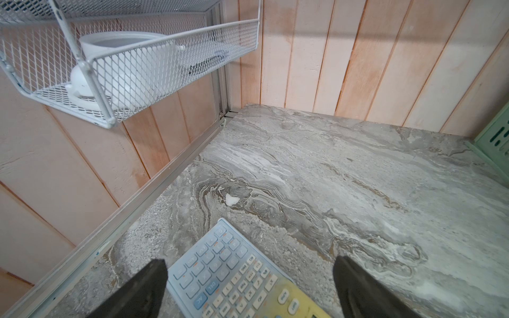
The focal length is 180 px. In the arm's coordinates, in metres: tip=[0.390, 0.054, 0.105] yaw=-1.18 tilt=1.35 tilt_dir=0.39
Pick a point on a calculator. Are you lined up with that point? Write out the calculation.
Calculator: pixel (236, 277)
Going straight down, the gripper lands at: (251, 309)
Gap right in the image ≈ -0.013 m
Gap up in the image ≈ 0.021 m
Image right, in the arm's axes = (cos(yaw), sin(yaw)) = (cos(-1.18), sin(-1.18)) = (0.381, -0.925)
Image up, in the arm's axes = (-sin(yaw), cos(yaw)) = (0.925, 0.381)
Move = gap right × image right + gap up × image up = -0.013 × (0.381, -0.925) + 0.021 × (0.925, 0.381) = (0.014, 0.020) m
Goal = tip + move = (0.390, 0.054) + (0.014, 0.020) = (0.404, 0.074) m
Length of the move = √(0.014² + 0.020²) = 0.024 m
Lined up (within 0.02 m)? 0.024 ≥ 0.02, so no
